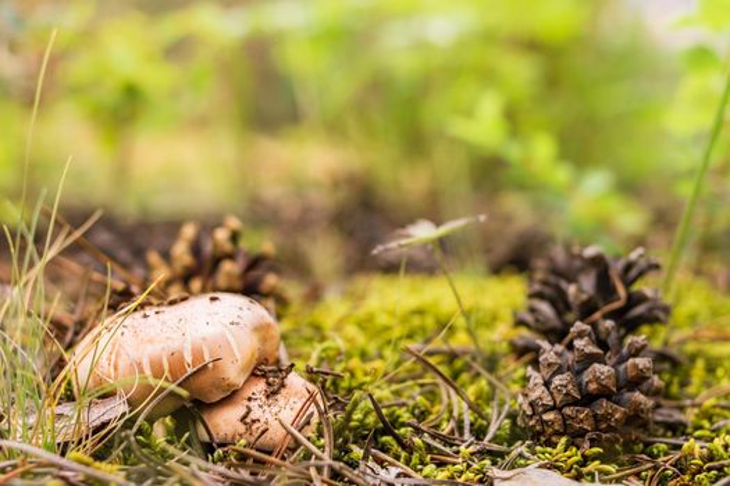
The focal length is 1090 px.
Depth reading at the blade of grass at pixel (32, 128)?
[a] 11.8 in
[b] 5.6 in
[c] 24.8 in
[a] 11.8 in
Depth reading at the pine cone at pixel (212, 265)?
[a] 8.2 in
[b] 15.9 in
[b] 15.9 in
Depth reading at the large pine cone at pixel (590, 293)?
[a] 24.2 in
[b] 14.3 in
[b] 14.3 in
